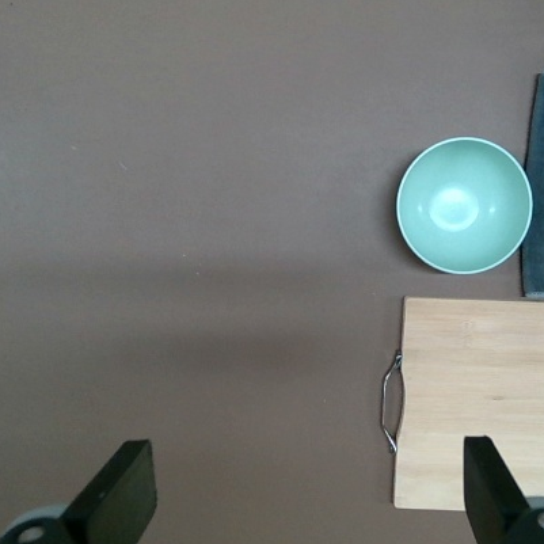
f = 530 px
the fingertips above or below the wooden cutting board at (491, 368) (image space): Below.
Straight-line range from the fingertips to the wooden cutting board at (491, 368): 44.2 centimeters.
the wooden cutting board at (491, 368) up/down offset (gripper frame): Down 11.0 centimeters.
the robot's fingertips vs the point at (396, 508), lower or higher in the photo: Higher.
